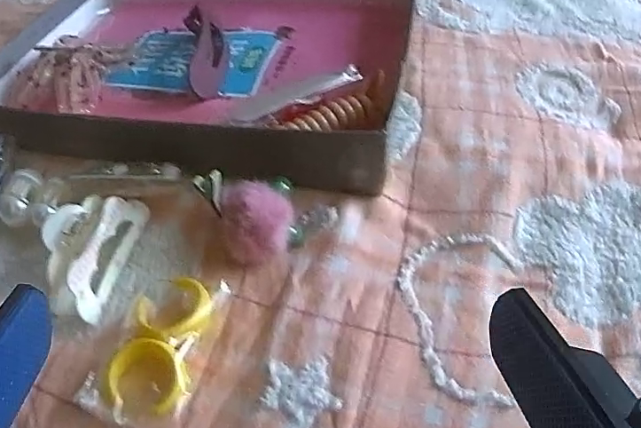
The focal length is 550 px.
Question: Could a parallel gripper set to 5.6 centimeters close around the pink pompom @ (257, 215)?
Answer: yes

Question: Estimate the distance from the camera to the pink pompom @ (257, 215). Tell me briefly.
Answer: Somewhere near 25.6 centimeters.

